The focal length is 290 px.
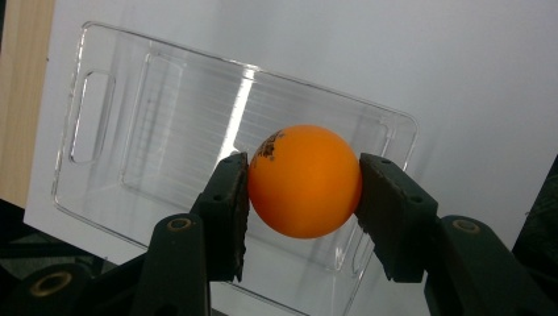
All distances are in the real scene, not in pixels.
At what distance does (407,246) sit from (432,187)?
0.213 meters

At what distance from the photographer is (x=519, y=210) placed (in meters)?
0.240

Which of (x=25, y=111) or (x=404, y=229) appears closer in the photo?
(x=404, y=229)

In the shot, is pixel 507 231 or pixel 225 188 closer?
pixel 225 188

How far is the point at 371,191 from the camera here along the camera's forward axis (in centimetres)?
8.3

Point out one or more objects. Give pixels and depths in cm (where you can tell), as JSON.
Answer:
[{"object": "clear plastic bin", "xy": [99, 119]}, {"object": "orange ball", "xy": [304, 181], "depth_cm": 7.5}]

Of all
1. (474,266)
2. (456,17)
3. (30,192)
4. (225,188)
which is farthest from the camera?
(30,192)

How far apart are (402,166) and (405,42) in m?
0.107

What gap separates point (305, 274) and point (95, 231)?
10.03 inches

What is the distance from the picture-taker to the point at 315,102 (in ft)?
0.870

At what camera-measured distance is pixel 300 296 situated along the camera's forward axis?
0.290 meters

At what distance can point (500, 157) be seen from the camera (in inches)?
9.38

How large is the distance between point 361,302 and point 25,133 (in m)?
0.448

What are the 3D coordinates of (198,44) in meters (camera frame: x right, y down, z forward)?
(-0.081, -0.114, 0.284)

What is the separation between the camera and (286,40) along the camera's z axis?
0.265 metres

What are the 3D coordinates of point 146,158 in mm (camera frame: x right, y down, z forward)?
(-144, 0, 311)

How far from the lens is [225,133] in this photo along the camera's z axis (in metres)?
0.287

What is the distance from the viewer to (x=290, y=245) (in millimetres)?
287
